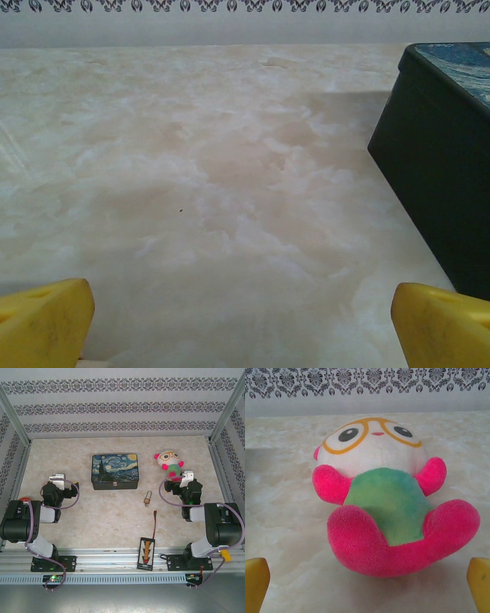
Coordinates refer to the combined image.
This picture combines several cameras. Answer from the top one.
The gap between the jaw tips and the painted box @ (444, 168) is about 15.1 centimeters.
